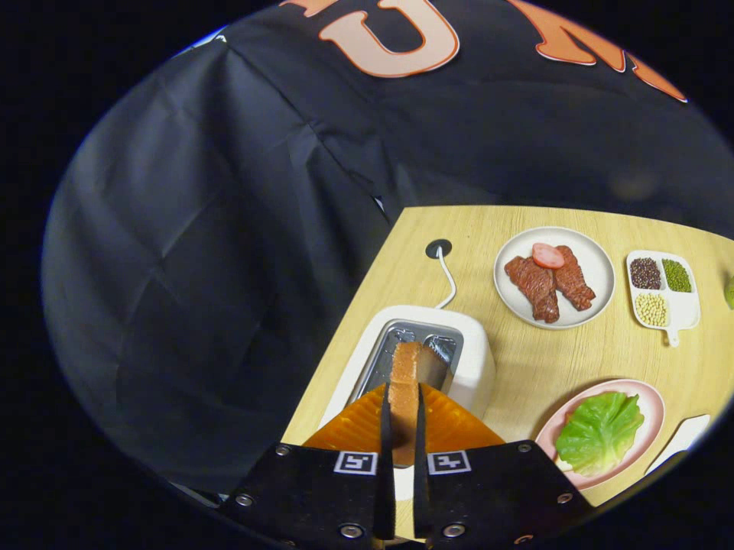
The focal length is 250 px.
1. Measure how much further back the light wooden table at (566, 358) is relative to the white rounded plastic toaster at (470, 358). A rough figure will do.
7 centimeters.
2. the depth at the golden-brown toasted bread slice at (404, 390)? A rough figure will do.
12 centimeters.
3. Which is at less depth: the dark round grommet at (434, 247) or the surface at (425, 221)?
The dark round grommet at (434, 247).
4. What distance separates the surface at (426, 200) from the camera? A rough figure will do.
81 centimeters.
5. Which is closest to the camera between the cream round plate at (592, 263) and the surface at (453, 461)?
The surface at (453, 461).
